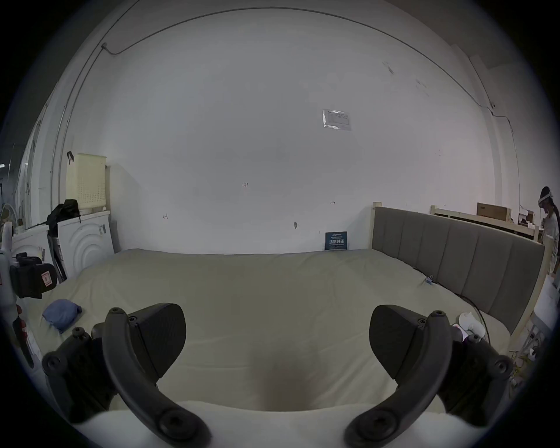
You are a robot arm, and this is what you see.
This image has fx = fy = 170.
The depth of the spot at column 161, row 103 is 879 mm.
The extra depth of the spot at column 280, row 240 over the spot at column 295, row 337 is 766 mm.
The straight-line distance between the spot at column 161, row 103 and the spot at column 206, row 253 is 1297 mm.
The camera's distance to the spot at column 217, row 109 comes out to 957 mm.
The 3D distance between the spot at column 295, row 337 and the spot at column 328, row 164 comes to 1064 mm.
